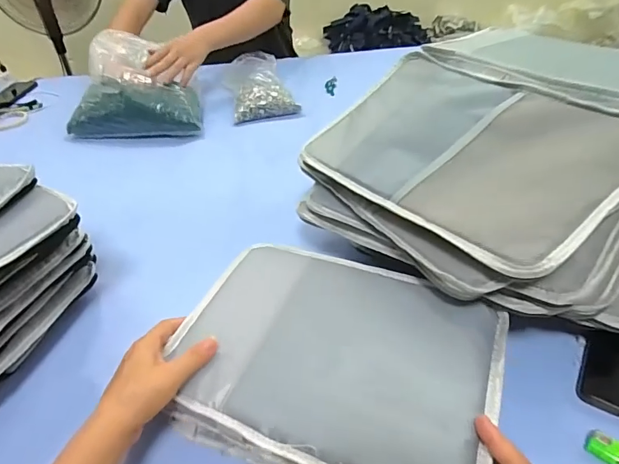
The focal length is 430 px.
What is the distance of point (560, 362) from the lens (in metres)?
0.472

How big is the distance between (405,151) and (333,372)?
25.9 centimetres

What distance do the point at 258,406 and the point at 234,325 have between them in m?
0.089

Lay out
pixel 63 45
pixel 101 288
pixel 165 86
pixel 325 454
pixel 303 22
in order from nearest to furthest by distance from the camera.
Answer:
pixel 325 454
pixel 101 288
pixel 165 86
pixel 63 45
pixel 303 22

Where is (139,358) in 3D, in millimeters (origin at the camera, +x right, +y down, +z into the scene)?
(-151, 112, 370)

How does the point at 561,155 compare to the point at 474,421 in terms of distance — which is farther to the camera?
the point at 561,155

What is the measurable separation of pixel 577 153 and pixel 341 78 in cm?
75.8

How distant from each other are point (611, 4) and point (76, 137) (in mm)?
2286

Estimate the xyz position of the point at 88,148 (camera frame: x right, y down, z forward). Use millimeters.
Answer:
(-479, -182, 898)

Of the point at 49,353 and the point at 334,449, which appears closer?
the point at 334,449

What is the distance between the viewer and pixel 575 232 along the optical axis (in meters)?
0.388

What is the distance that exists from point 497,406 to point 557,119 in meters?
0.290

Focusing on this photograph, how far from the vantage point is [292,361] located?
0.397m

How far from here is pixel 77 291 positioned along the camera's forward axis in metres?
0.510

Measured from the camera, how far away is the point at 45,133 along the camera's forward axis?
3.123 ft

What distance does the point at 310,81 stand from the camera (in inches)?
43.48

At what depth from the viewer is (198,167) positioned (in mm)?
844

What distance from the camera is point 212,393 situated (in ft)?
1.212

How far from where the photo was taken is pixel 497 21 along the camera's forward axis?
221.4cm

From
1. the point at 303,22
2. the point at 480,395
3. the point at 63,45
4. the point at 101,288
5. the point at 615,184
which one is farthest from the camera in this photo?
the point at 303,22

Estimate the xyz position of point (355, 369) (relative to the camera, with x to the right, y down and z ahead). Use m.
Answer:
(0.040, 0.122, 0.389)

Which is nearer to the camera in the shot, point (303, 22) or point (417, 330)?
point (417, 330)

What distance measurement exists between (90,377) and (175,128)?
1.841 feet
